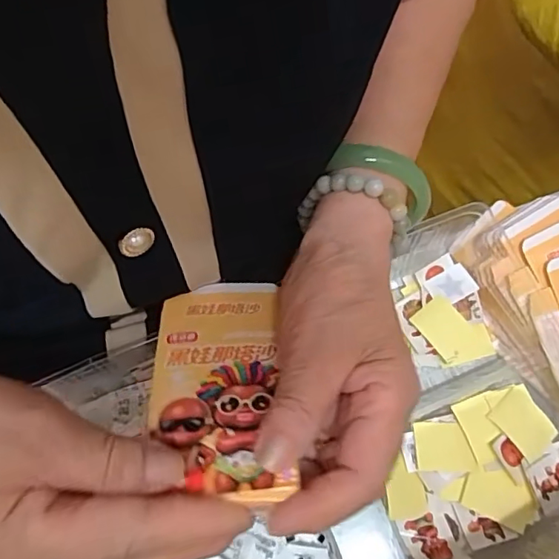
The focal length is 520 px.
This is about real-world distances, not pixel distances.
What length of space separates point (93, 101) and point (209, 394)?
133 millimetres

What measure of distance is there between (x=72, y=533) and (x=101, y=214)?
0.405 feet

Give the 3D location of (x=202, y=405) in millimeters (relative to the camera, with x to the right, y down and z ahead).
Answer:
(-35, 57, 238)

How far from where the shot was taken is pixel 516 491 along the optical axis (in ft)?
1.061

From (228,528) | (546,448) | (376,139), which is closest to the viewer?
(228,528)

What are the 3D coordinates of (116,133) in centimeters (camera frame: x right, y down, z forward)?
(-6.2, -5.6, 19.9)

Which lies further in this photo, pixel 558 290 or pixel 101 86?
pixel 558 290

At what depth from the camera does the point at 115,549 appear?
18.2cm

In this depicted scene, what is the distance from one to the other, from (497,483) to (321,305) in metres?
0.195

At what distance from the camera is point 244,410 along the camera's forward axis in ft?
0.777

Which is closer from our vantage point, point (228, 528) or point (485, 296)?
point (228, 528)

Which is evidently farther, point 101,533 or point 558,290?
point 558,290

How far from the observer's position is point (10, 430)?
185 mm

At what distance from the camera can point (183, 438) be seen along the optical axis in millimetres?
228

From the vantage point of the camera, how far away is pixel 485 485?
1.073 feet

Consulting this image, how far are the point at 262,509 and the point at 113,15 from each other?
0.189m

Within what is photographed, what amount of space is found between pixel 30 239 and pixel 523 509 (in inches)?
12.37

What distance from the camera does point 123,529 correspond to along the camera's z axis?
184mm

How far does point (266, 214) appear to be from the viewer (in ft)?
1.114

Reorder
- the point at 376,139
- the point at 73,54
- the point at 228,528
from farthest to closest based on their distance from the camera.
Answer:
the point at 376,139 > the point at 228,528 > the point at 73,54

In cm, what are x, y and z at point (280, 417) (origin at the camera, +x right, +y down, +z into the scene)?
(0.0, 5.7, 21.5)

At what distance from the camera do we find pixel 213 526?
199 mm

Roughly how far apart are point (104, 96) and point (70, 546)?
0.157 metres
